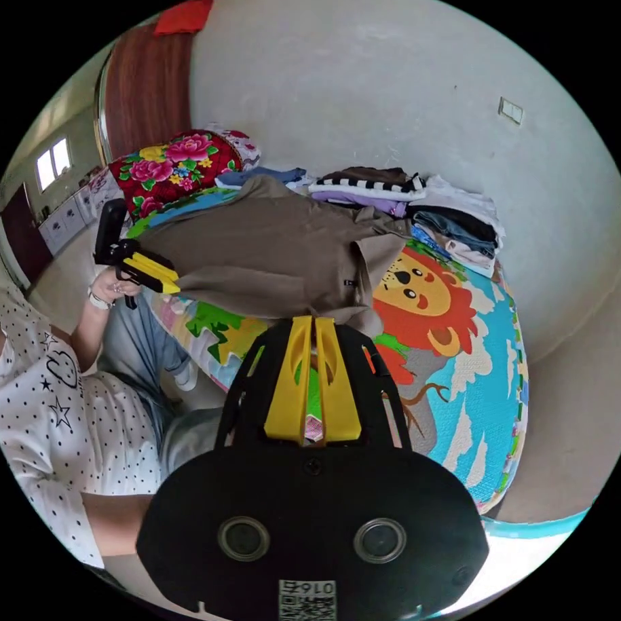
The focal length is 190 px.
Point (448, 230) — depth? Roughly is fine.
45 centimetres
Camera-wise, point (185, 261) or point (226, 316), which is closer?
Point (226, 316)
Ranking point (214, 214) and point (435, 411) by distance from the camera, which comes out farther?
Point (214, 214)
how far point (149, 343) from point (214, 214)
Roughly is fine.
50 centimetres
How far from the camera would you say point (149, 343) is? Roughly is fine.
49 centimetres
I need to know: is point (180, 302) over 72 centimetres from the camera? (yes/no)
No
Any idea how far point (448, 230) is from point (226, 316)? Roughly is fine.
63 centimetres
